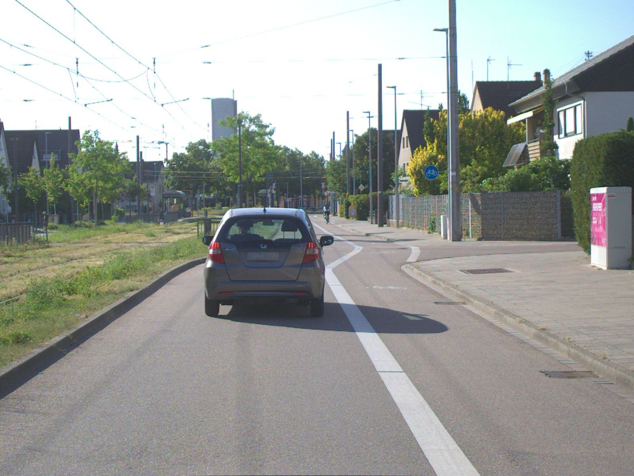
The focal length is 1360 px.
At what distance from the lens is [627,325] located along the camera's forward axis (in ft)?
54.4

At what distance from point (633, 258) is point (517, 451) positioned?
19130mm

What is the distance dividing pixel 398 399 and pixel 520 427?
5.28 feet

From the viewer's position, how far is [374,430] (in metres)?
9.72

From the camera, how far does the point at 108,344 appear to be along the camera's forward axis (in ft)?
50.6

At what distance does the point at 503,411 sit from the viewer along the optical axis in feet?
35.2

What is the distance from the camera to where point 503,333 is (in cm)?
1721

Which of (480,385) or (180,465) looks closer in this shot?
(180,465)

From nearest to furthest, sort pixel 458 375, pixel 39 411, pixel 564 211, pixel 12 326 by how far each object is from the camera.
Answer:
pixel 39 411
pixel 458 375
pixel 12 326
pixel 564 211

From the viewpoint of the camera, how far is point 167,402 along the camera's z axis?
1105 centimetres

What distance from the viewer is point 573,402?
11.3 meters

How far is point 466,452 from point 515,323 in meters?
9.62

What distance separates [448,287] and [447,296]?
8.67 ft

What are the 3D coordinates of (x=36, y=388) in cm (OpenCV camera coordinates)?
(-244, 130, 1177)

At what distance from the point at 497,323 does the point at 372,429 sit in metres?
8.82

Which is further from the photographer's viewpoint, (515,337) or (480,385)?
(515,337)

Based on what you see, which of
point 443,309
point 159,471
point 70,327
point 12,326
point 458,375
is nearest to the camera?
point 159,471

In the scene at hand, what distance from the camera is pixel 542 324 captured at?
17181 millimetres

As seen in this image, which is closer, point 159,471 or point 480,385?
point 159,471

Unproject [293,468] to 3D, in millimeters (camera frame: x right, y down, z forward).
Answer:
(-145, 1393, 8267)

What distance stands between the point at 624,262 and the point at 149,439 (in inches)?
769

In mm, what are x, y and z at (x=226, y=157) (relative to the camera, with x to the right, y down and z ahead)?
(-4443, -3941, 66763)

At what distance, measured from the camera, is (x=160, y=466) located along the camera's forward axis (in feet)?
27.3
